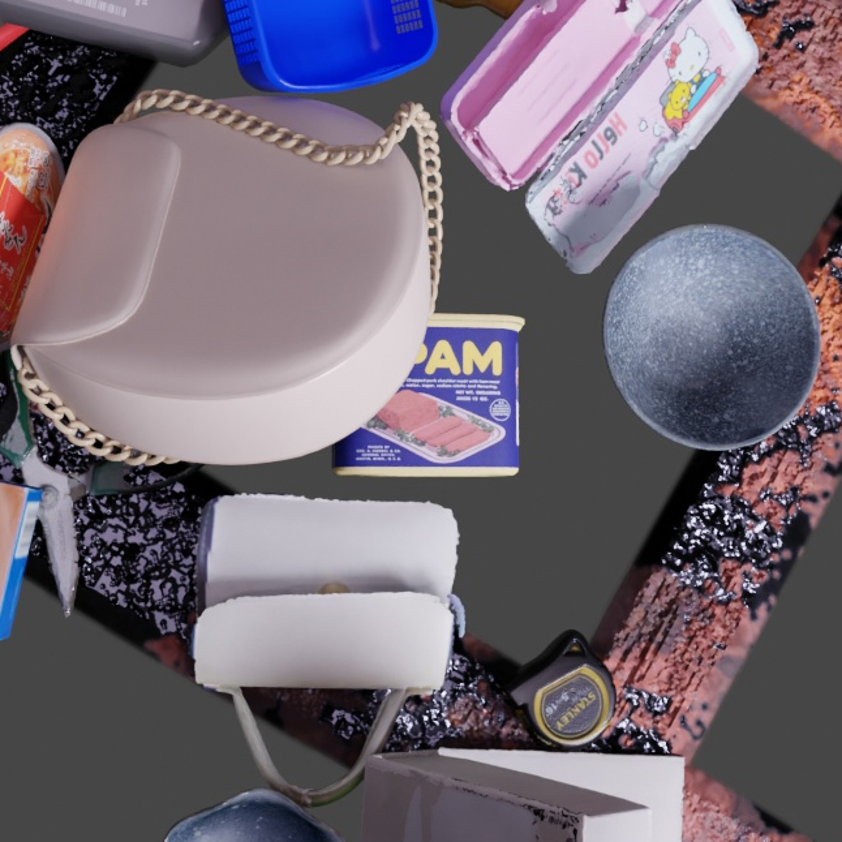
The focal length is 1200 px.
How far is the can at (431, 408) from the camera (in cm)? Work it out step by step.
Endpoints: (333, 447), (520, 445)
Real span ≈ 11.1 cm
Apparent span = √((520 - 333)² + (447 - 445)²) = 187 px
Distance = focal length × real span / apparent span = 1200 × 11.1 / 187 = 71.2 cm
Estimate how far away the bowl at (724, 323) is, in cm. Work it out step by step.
Endpoints: (711, 224), (711, 450)
Real span ≈ 14.0 cm
Apparent span = 450 - 224 = 226 px
Distance = focal length × real span / apparent span = 1200 × 14.0 / 226 = 74.3 cm
